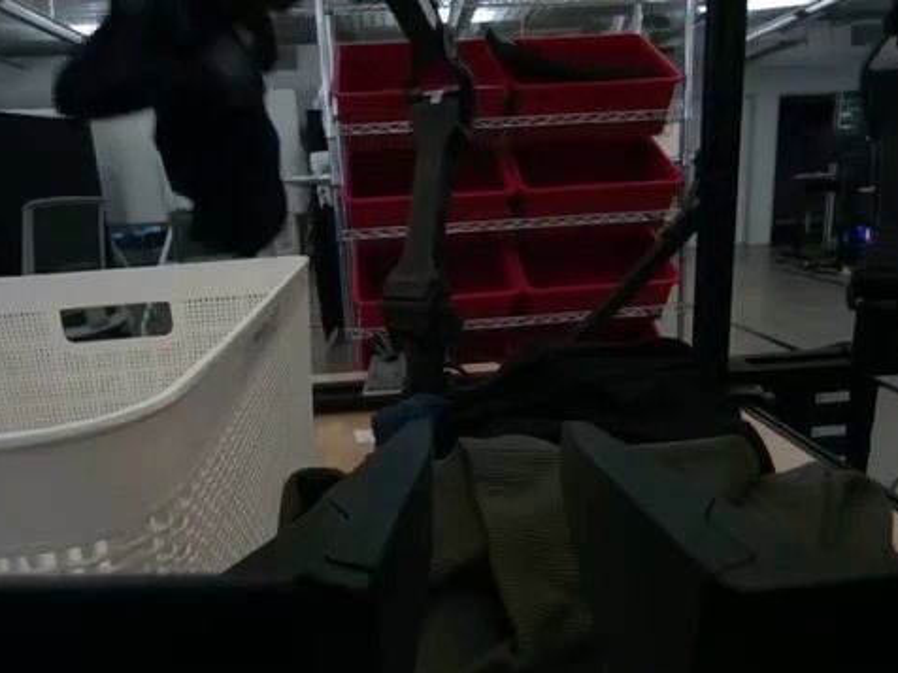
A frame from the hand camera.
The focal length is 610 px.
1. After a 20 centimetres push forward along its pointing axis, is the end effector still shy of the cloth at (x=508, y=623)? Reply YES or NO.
NO
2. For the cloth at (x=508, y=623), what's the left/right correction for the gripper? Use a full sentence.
Lining my fingers up with the cloth at (x=508, y=623) takes a sideways move of 1.1 centimetres right.
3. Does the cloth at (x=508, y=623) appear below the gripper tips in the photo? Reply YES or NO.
YES.
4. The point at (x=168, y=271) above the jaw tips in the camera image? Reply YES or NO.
YES.
